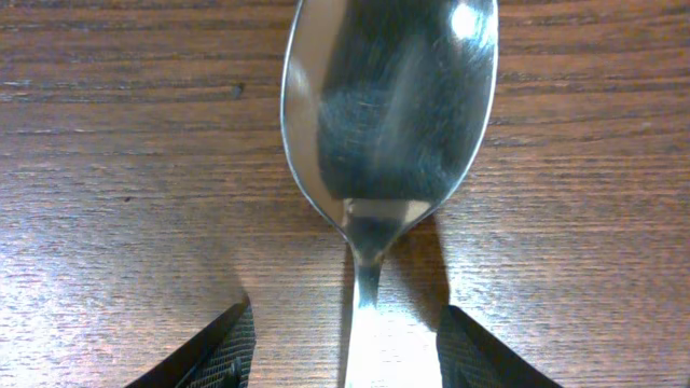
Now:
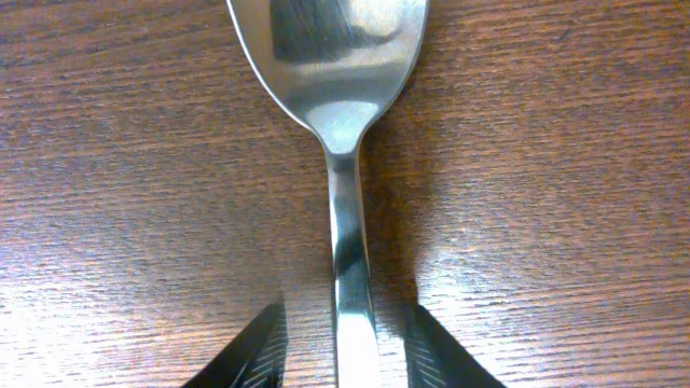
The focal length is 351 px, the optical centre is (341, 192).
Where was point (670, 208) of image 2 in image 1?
out of view
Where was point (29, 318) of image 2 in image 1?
[416, 366]
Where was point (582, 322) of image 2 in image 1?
out of view
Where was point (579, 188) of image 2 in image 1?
out of view
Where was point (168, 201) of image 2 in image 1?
[592, 275]
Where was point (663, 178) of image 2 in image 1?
out of view
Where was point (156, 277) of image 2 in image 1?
[550, 338]
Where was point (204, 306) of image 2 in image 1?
[581, 363]
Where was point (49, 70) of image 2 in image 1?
[533, 152]
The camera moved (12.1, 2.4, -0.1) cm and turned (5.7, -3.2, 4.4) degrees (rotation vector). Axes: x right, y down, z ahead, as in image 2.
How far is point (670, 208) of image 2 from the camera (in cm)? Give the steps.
Same point in image 1: out of view, so can't triangulate
Depth by eye ≈ 8.9 cm
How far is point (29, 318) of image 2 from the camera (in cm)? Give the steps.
Same point in image 1: (416, 366)
Lens distortion: small
Corrected for the turn = (416, 366) rotated by (-5.7, 3.2, -4.4) degrees = (457, 407)
Disparity in x = 457 - 29 = 428 px
Pixels from centre = 457 - 341 = 116 px
Depth = (focal length * move right - pixels from centre * move ahead) / disparity = (351 * 12.1 - 116 * (-0.1)) / 428 = (4247.1 - (-11.6)) / 428 = 4258.7 / 428 = 10.0 cm
